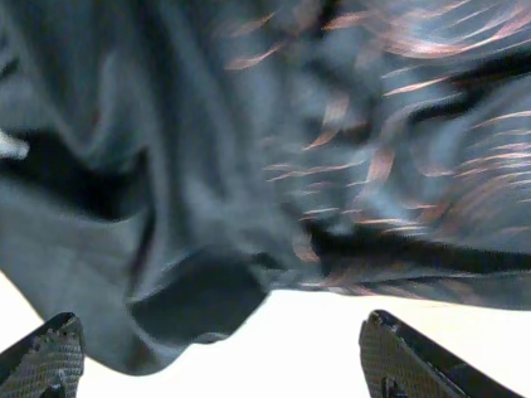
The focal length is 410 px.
What depth would a depth sensor at the camera report for the lined fabric at (x=336, y=130)?

16.1 cm

how far left-right is the lined fabric at (x=336, y=130) relative to the hand

right 4.5 cm

Vertical offset of the lined fabric at (x=336, y=130) w.r.t. gripper axis, tool frame.

up 2.2 cm

